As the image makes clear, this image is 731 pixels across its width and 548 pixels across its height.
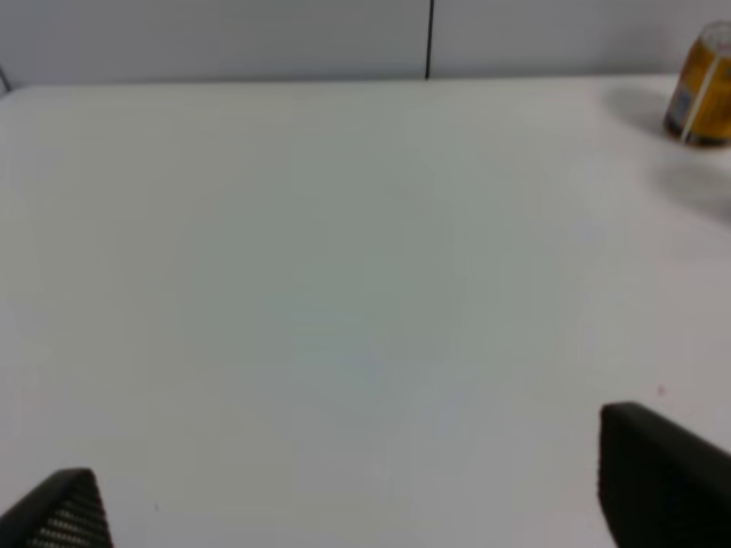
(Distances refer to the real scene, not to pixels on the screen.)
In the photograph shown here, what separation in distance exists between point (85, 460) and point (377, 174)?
28.0 cm

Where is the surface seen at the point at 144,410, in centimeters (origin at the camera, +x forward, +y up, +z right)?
(34.6, -6.6, -11.3)

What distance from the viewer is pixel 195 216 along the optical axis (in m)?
0.47

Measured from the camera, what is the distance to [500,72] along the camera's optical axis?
0.67m

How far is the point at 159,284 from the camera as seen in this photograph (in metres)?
0.42

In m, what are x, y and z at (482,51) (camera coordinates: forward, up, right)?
(0.655, 0.213, 0.104)

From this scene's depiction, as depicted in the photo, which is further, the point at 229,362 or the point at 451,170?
the point at 451,170

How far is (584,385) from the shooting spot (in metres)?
0.36

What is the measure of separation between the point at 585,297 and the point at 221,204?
24.7 cm

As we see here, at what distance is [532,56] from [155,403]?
490 millimetres

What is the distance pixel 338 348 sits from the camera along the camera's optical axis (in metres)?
0.38

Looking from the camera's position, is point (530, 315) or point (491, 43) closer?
point (530, 315)

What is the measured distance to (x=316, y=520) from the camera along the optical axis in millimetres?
304

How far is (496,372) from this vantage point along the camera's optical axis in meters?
0.37

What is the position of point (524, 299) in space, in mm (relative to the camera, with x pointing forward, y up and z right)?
(408, -13, 90)

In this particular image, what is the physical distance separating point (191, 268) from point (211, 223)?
47mm

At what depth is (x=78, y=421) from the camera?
1.119ft

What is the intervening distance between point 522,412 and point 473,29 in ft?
1.36

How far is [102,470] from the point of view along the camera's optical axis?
320 mm

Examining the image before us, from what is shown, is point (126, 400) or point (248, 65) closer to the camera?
point (126, 400)

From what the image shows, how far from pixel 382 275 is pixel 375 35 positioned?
319 mm
